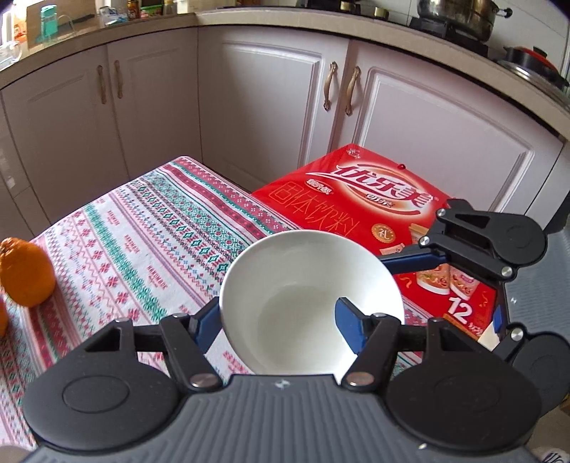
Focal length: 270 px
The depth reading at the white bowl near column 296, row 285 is 192 mm.
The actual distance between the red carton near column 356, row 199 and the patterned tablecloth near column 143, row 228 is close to 337 mm.
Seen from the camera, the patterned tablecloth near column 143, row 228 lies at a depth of 329 mm.
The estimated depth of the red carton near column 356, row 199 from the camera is 433 mm.
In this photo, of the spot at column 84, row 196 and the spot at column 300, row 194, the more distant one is the spot at column 84, row 196.
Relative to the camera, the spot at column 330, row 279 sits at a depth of 190 mm.
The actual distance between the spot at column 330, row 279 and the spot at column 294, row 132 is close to 700 mm.
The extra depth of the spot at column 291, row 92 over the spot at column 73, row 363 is 653 mm.
